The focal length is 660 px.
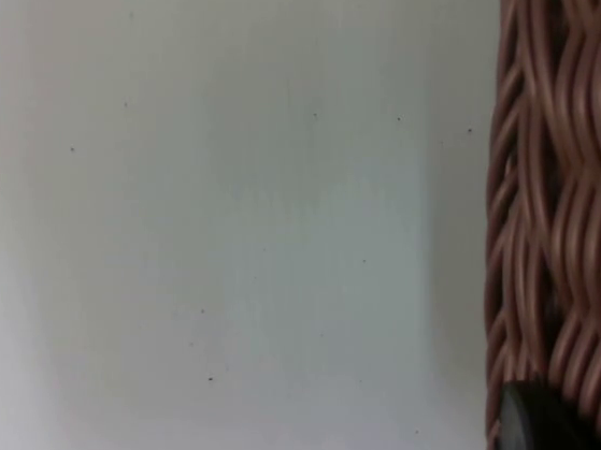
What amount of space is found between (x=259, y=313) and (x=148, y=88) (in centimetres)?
8.7

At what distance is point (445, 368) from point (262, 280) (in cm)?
9.3

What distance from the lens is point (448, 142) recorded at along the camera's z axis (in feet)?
0.846

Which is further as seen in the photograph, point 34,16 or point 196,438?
point 196,438

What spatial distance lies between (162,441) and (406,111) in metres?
0.150

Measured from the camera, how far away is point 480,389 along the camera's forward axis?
28.5 centimetres

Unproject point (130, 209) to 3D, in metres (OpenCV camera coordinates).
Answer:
(-0.055, -0.005, 0.218)

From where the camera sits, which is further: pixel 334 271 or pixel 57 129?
pixel 334 271

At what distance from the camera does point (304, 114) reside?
0.234m

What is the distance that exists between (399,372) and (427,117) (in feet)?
0.338

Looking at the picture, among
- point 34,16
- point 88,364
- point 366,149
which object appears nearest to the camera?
point 34,16

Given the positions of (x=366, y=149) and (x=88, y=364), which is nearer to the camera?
(x=88, y=364)

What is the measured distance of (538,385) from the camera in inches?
5.34

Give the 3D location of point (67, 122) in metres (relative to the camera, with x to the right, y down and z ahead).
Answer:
(-0.071, -0.031, 0.207)

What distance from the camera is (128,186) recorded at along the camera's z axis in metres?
0.216

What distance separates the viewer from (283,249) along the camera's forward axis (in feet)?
0.788

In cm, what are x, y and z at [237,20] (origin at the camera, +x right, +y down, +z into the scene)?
(-2.1, -6.7, 22.0)

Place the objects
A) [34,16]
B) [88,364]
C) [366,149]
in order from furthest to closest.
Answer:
[366,149] > [88,364] > [34,16]

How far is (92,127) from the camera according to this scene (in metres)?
0.209

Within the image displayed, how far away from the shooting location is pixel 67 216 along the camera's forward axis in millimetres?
211

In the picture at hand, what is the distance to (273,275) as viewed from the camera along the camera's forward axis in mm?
240

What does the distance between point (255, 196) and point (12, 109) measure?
80 mm

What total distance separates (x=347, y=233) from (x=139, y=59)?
95mm
